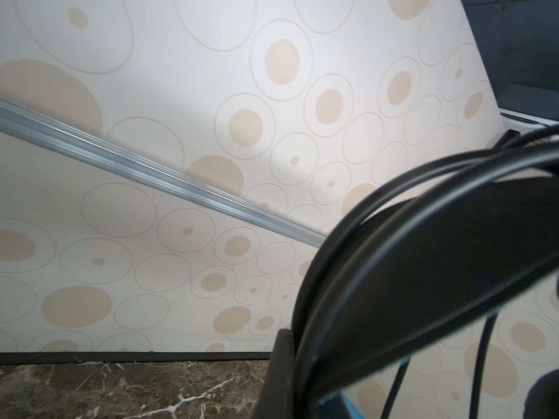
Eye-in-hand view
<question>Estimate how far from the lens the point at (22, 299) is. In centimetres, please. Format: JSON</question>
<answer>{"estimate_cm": 44.3}</answer>
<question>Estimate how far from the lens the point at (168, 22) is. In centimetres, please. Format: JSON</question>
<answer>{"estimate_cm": 31.0}</answer>
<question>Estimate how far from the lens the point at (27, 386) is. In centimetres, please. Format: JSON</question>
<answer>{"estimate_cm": 43.9}</answer>
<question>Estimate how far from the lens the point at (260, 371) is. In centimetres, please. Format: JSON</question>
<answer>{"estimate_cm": 70.0}</answer>
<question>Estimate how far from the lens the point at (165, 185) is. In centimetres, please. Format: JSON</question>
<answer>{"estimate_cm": 38.4}</answer>
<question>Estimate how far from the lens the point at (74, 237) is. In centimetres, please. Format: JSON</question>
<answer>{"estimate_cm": 41.9}</answer>
